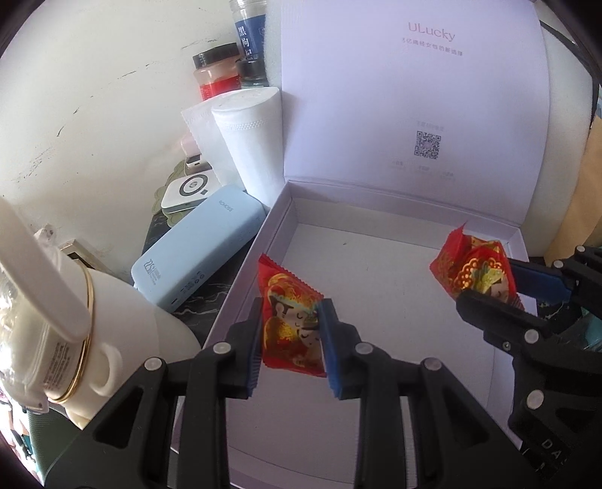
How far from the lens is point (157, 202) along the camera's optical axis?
0.296m

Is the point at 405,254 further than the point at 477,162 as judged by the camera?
Yes

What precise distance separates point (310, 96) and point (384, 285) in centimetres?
16.1

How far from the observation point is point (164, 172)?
36.8cm

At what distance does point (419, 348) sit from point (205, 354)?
0.507ft

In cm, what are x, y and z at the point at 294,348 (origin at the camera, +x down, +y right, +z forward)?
(5.1, 0.0, 10.3)

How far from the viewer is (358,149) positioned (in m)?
0.157

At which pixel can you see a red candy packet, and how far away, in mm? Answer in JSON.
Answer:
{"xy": [292, 324], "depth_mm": 109}

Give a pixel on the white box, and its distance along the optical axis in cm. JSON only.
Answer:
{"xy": [244, 272], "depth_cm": 15.2}

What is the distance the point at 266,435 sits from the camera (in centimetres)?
12.3

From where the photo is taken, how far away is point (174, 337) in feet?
0.419

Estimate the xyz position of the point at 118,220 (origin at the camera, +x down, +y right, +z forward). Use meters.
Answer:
(-0.051, -0.416, 0.433)

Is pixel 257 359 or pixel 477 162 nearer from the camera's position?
pixel 257 359

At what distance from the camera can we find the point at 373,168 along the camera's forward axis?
0.160 metres

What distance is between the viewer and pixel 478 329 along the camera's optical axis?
140mm

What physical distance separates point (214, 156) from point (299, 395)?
236mm

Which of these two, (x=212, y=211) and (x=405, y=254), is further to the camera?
(x=212, y=211)

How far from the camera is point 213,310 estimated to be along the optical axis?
0.638ft

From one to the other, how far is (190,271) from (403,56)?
0.239 m
